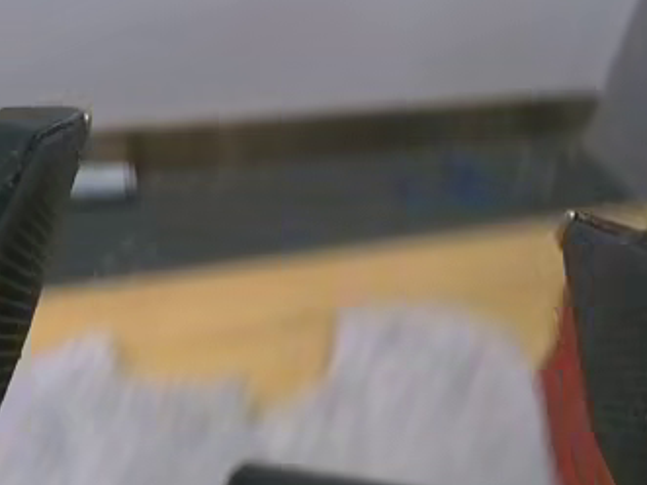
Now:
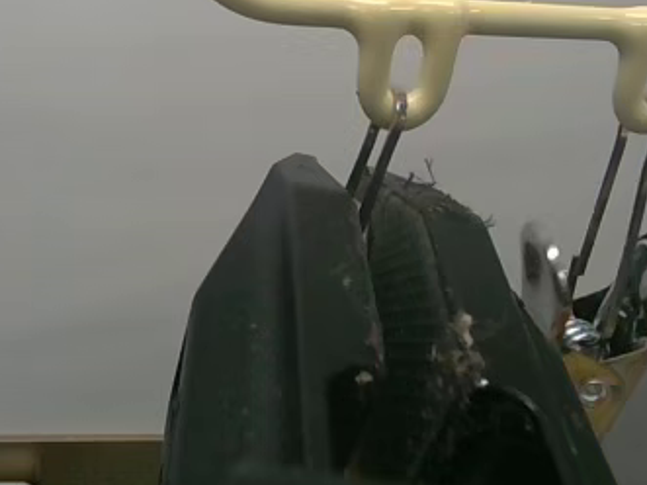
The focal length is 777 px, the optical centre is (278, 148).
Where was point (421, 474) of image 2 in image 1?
on the gripper
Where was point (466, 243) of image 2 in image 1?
on the gripper
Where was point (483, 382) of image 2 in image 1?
on the gripper
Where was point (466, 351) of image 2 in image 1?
on the gripper
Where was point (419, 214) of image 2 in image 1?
on the gripper
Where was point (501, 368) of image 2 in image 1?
on the gripper
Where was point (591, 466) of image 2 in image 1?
on the gripper
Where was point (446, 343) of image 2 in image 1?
on the gripper
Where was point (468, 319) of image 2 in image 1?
on the gripper
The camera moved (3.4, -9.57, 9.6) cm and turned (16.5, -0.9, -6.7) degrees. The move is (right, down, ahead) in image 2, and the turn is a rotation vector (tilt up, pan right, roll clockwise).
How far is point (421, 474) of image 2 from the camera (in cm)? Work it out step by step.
Match in image 1: it moves with the camera, so can't triangulate
Depth by eye ≈ 6.6 cm
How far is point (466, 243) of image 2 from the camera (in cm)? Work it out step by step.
Match in image 1: it moves with the camera, so can't triangulate
Depth by eye ≈ 8.0 cm
